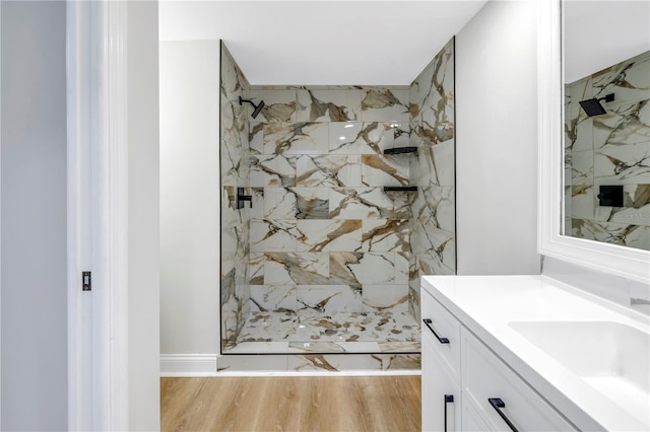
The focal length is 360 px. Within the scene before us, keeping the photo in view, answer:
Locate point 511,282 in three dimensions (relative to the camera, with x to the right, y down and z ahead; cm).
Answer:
(77, 28, 148)

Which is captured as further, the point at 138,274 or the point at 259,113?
the point at 259,113

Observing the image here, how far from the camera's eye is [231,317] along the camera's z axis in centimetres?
294

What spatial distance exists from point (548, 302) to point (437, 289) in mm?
369

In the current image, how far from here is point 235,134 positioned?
314cm

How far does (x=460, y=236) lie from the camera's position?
2.50 metres

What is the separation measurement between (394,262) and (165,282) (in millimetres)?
2304

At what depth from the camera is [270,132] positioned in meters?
3.83

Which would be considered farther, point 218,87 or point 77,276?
point 218,87

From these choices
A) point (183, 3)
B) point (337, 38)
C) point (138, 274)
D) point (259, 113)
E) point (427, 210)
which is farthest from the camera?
point (259, 113)

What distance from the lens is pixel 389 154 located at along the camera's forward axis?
3832 millimetres

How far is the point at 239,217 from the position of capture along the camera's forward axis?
10.9 ft

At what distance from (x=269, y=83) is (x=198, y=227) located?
5.85 ft

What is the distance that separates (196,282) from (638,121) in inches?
104

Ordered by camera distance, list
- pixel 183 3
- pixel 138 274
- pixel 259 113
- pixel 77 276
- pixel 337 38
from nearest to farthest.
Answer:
pixel 77 276, pixel 138 274, pixel 183 3, pixel 337 38, pixel 259 113

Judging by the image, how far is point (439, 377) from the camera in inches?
52.2

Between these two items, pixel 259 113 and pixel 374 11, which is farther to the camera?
pixel 259 113

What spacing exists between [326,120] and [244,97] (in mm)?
884

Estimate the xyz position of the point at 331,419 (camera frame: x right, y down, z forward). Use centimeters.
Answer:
(4, 121, 211)

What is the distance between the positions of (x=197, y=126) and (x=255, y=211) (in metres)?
1.35

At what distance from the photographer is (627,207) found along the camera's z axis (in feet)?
3.79

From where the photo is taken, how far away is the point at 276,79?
3.54 m

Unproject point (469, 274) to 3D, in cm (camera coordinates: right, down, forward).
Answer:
(95, 38, 235)
